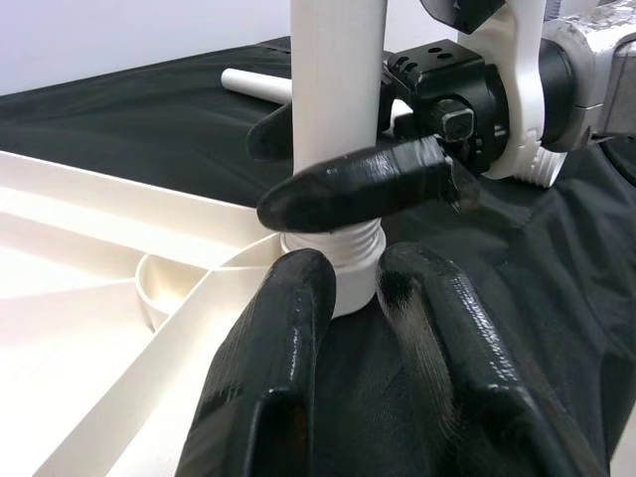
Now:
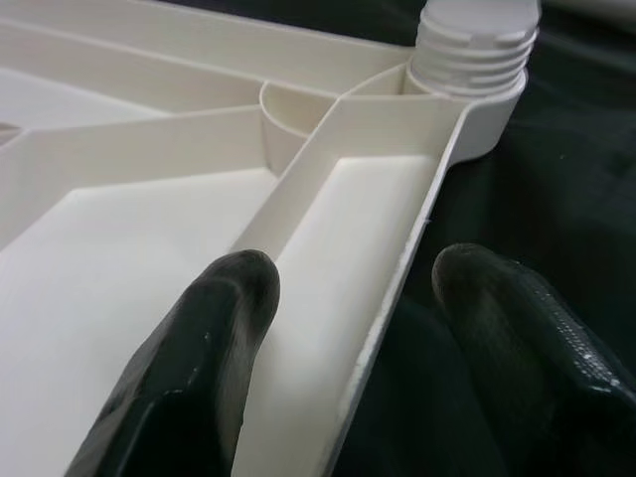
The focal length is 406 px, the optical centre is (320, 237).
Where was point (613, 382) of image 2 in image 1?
on the gripper
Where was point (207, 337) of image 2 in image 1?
on the gripper
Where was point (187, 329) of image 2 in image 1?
on the gripper
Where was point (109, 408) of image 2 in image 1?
on the gripper
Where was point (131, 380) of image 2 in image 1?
on the gripper
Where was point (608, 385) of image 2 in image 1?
on the gripper
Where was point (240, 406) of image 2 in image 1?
on the gripper
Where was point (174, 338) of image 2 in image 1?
on the gripper
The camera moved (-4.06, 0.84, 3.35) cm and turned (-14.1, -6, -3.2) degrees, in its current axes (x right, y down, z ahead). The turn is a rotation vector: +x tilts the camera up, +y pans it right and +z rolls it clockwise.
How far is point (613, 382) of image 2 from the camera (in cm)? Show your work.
Same point in image 1: it moves with the camera, so can't triangulate
Depth ≈ 5.5 cm
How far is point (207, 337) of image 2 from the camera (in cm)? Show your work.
Same point in image 1: it moves with the camera, so can't triangulate
Depth ≈ 6.3 cm
